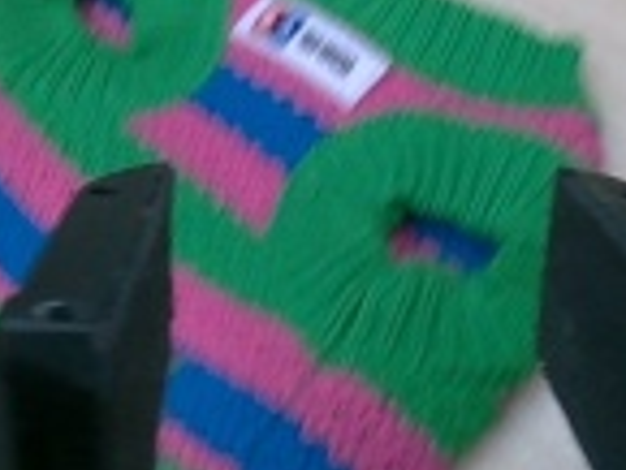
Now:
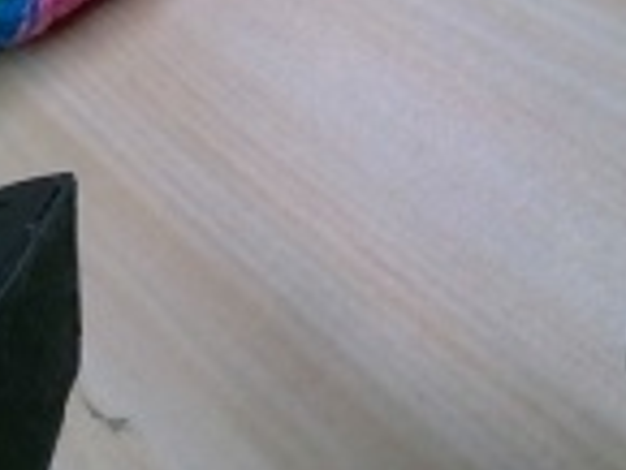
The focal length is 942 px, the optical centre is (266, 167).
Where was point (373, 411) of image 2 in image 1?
out of view
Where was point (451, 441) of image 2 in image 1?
out of view
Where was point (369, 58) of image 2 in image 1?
out of view
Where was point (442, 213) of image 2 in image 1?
out of view
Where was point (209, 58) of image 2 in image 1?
out of view
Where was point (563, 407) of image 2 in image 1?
out of view
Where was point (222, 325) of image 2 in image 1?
out of view
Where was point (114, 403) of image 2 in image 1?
out of view
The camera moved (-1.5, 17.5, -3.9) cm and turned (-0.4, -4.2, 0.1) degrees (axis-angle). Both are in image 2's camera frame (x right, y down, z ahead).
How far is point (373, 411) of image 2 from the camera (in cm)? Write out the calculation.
In image 1: out of view, so can't triangulate
Depth by eye ~ 13.2 cm
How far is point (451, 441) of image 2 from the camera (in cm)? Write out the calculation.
In image 1: out of view, so can't triangulate
Depth by eye ~ 12.7 cm
